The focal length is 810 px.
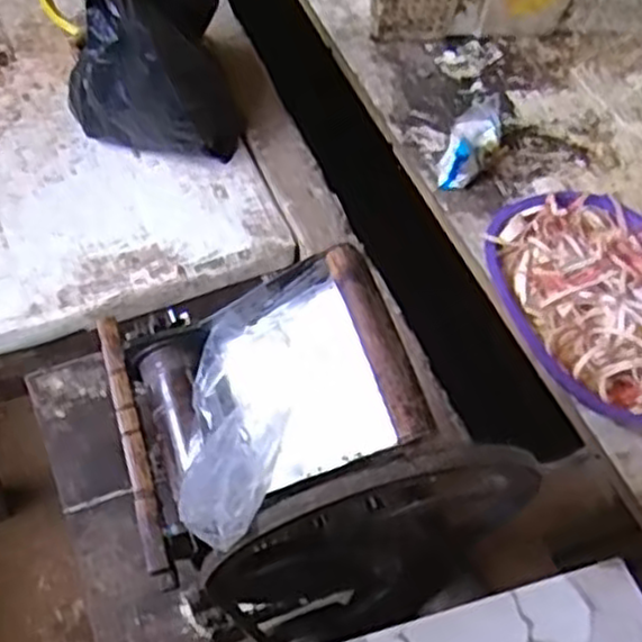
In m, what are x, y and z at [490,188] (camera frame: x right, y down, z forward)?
(0.217, -0.176, 1.120)

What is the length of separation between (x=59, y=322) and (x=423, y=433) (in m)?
0.567

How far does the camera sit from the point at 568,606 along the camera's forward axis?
61.7 centimetres

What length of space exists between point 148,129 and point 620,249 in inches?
23.78

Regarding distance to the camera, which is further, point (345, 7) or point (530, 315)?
point (345, 7)

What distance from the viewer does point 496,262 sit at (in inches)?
39.03

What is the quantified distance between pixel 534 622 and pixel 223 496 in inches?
9.64

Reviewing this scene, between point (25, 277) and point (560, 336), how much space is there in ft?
2.131

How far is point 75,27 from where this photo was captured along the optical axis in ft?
4.324

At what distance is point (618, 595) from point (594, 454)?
334mm

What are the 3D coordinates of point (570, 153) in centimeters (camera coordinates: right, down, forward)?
(33.4, -23.1, 117.8)

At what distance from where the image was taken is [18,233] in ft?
3.425

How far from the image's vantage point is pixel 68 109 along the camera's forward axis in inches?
46.88

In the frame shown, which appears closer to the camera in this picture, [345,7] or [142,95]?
[142,95]

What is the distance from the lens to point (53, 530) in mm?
1395

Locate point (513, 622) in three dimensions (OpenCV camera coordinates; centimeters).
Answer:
(13.2, 21.4, 60.6)

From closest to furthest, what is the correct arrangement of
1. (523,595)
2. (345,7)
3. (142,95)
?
(523,595), (142,95), (345,7)

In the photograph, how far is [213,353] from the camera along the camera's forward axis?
65.1cm

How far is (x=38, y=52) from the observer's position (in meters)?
1.262

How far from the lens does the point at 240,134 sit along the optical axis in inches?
46.47

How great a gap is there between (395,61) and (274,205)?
0.321 meters

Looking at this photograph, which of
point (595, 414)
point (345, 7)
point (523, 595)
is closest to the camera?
point (523, 595)

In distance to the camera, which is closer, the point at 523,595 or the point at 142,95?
the point at 523,595
